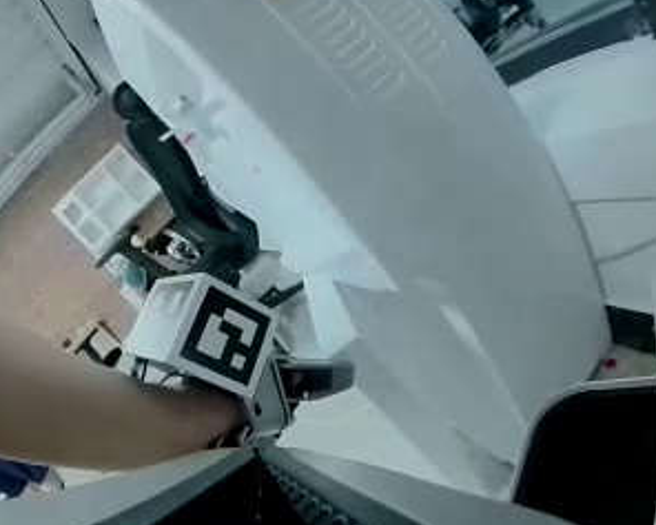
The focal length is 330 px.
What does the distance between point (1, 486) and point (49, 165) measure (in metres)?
3.132

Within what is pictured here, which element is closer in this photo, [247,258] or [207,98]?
[207,98]

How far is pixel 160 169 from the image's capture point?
109.8cm

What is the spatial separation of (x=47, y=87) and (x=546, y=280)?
400.9 centimetres

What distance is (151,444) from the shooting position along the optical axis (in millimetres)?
173

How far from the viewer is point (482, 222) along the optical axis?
0.360 m

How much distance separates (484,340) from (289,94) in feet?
1.088

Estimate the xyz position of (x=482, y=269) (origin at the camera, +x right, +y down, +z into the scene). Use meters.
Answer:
(0.171, 0.006, 0.364)

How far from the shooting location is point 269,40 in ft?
0.852

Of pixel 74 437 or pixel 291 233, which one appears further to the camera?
pixel 291 233

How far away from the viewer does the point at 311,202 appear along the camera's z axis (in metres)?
0.305

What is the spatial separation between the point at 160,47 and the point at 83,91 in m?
3.657

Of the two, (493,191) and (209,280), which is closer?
(209,280)

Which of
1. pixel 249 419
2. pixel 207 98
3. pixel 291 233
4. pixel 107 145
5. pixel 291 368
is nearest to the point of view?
pixel 249 419

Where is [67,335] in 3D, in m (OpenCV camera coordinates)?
(-2.839, 0.809, 2.895)

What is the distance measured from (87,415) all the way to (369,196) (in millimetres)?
278

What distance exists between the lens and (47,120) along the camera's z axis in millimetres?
2584

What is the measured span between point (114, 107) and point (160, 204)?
2.320 meters

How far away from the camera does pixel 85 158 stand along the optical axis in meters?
2.867

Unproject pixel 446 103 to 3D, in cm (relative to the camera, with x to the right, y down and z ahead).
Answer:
(12.8, -16.6, 33.4)

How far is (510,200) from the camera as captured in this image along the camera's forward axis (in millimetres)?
377

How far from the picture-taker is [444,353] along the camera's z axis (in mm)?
360

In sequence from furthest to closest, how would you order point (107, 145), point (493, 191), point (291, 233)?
point (107, 145), point (291, 233), point (493, 191)
